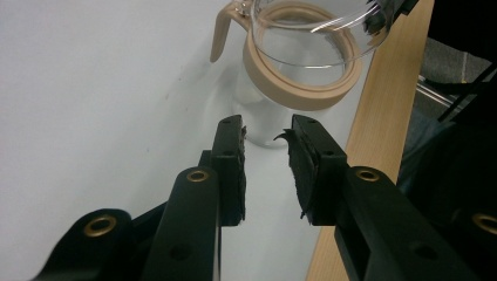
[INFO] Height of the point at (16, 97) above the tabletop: 0.0 cm
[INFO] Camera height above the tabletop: 21.3 cm
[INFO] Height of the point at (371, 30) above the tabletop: 10.8 cm
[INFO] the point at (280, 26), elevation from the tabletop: 9.3 cm
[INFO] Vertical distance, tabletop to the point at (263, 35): 9.2 cm
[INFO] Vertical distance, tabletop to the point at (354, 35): 10.2 cm
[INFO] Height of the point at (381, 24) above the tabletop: 11.2 cm
